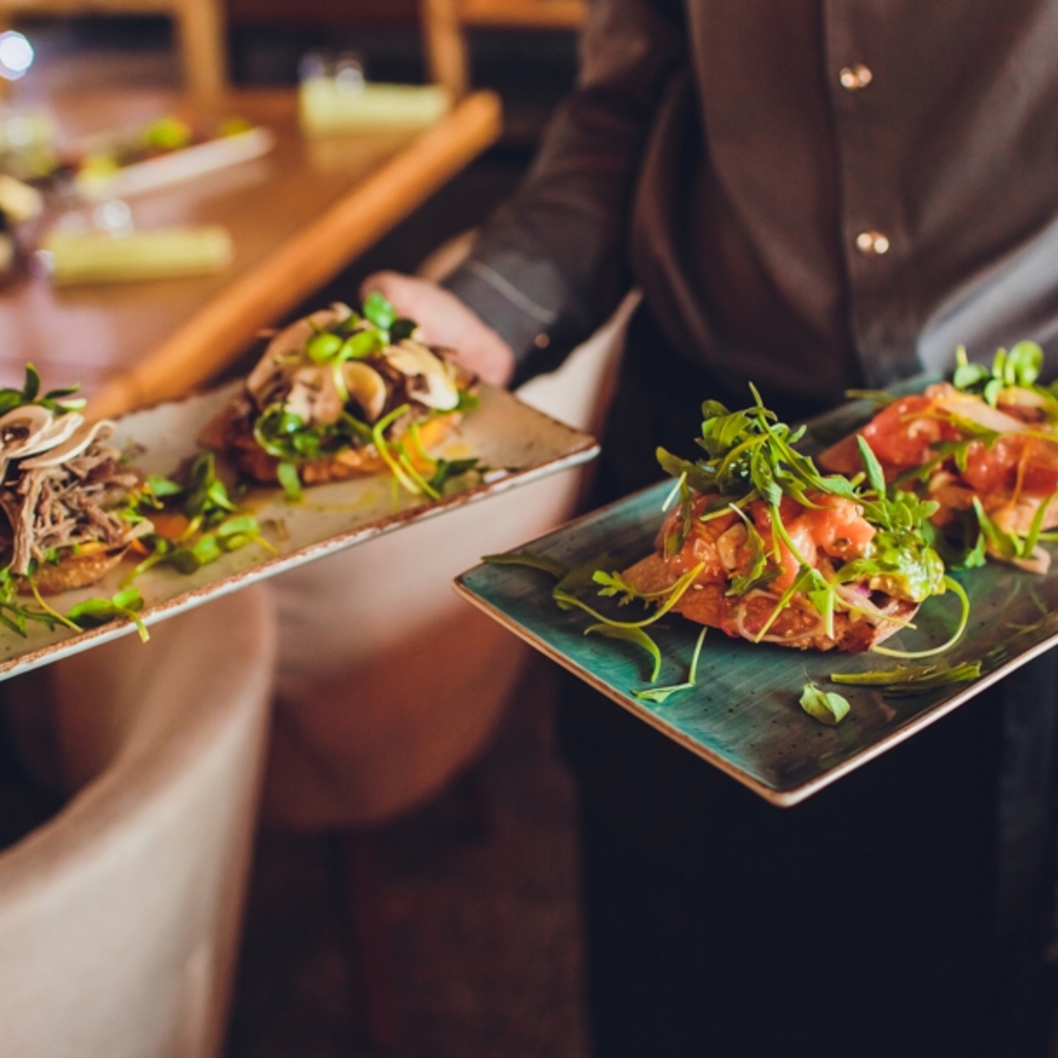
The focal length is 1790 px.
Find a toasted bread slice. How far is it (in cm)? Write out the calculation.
Location: (764, 606)
Edge pixels: (621, 574), (892, 633)
Span in pixels = √((892 − 621)² + (633 − 574)²) = 277 px
True span ≈ 12.4 cm
Depth = focal length × true span ÷ span in pixels = 1790 × 12.4 ÷ 277 = 80.1 cm
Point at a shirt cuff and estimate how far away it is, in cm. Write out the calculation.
Location: (510, 300)
Edge pixels: (460, 266), (550, 330)
Span in pixels = √((550 − 460)² + (330 − 266)²) = 110 px
True span ≈ 6.5 cm
Depth = focal length × true span ÷ span in pixels = 1790 × 6.5 ÷ 110 = 105.8 cm
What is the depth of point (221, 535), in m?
0.866
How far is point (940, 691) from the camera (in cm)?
75.8
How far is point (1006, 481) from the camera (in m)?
0.859
